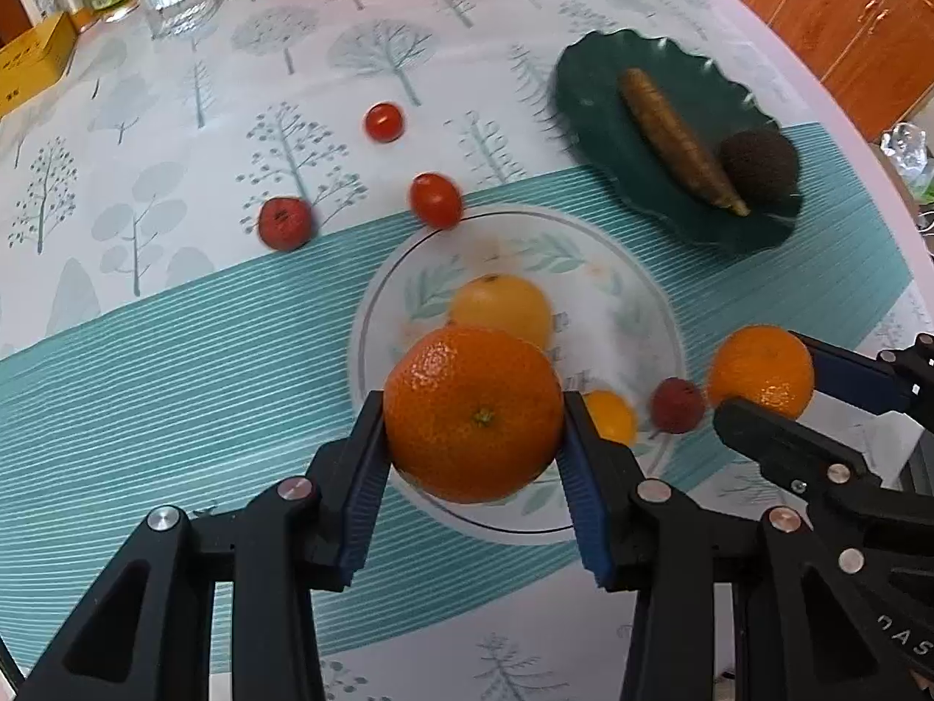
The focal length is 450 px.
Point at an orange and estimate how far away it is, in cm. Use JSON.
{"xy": [471, 401], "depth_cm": 9.5}
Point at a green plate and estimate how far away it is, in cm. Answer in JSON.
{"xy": [717, 108], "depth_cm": 35.8}
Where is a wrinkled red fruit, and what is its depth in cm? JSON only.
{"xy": [676, 404], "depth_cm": 22.5}
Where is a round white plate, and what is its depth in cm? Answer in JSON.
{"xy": [615, 337], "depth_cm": 26.4}
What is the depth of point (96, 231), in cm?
24.3
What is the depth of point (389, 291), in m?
0.257
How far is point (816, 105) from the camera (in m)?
0.434
